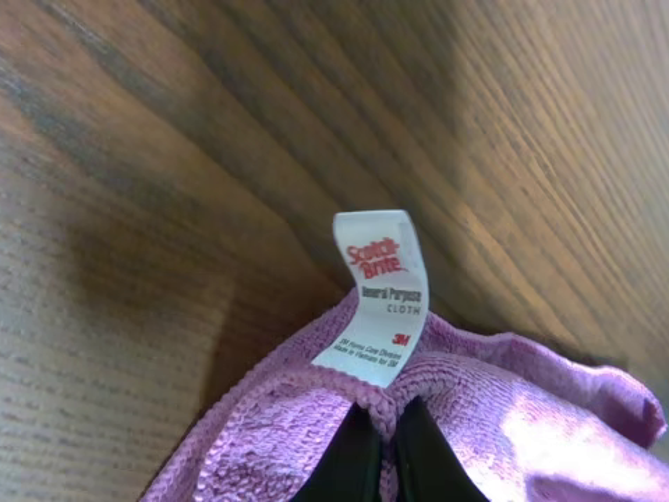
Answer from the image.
Prompt: I want to know how far the spot at <181, 293> is from the spot at <527, 109>. (in mm) Digits only.
Response: 144

Prompt: Measure the straight-line distance from the spot at <630, 294> to the spot at <275, 294>. (in mm) Digits only.
Response: 231

Prompt: The spot at <630, 294> — depth? (in mm) Digits only.
Response: 256

Prompt: Does the camera see the spot at <275, 294> from a shorter distance than the spot at <46, 151>? Reply YES or NO.
Response: NO

